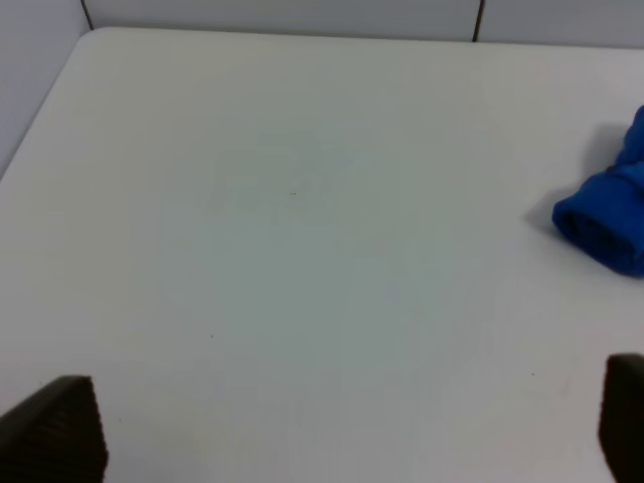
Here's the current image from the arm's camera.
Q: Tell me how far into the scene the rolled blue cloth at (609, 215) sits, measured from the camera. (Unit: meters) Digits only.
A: 0.426
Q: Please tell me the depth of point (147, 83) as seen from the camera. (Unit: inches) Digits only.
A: 23.1
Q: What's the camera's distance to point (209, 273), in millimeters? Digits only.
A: 445
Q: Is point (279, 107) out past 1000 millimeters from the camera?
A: nope
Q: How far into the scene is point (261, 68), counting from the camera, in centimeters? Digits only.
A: 60.7
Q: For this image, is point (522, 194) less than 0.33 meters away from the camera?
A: nope
